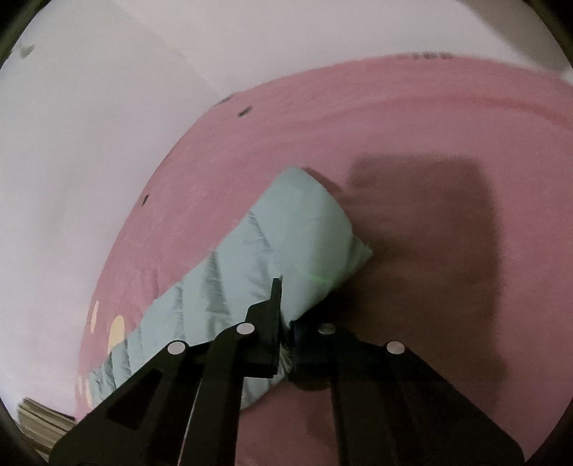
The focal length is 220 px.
Q1. Q: distance between point (258, 425) and the pink bedspread at pixel (394, 143)? No need to be exact. Don't use digits.
A1. Twenty-four centimetres

Q2. How far from the camera would you say the pink bedspread at pixel (394, 143) is? No need to be exact. Don't use digits.
A2. Sixteen centimetres

Q3. I'd like the distance from the camera to point (258, 425). No need to be exact. Don't use digits.
A3. Eleven centimetres

Q4. How far is point (154, 169) from where the picture was taken? No need to be exact. Don't use digits.
A4. Sixty-one centimetres

Q5. Need depth of point (374, 124) from the camera. No need to be exact. Don't use digits.
A5. Eighteen centimetres

Q6. In this picture, how far from the camera is point (318, 60)? No need to be exact. Don't use digits.
A6. Thirty-nine centimetres

